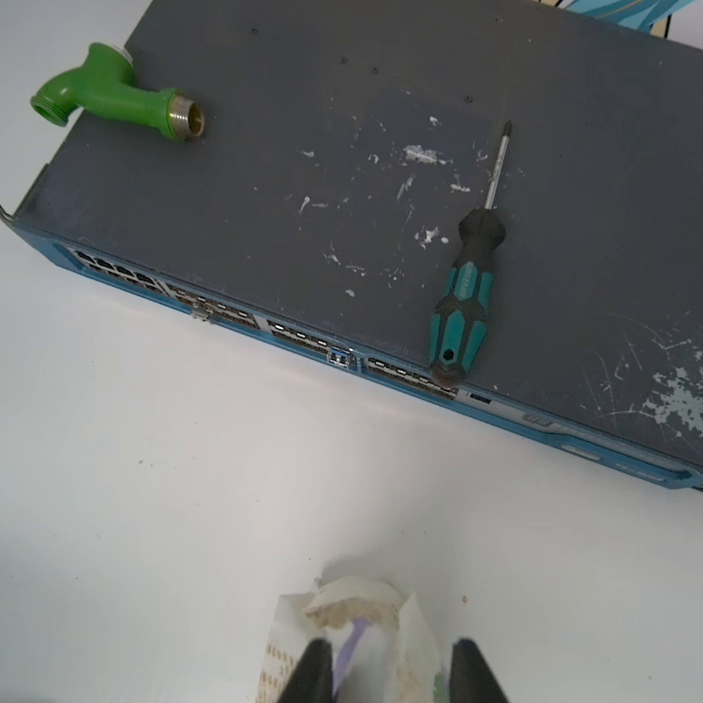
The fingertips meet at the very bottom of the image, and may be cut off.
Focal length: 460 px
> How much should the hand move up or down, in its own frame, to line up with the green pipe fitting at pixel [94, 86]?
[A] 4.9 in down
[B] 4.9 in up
[B] 4.9 in up
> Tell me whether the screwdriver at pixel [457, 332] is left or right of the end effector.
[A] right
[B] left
[A] right
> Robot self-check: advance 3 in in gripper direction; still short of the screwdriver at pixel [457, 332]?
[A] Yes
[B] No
[A] Yes
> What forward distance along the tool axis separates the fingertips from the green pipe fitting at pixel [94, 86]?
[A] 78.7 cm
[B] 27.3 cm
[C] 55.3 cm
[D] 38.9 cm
[B] 27.3 cm
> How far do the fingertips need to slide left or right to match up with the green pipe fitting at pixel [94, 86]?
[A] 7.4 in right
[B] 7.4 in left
[B] 7.4 in left
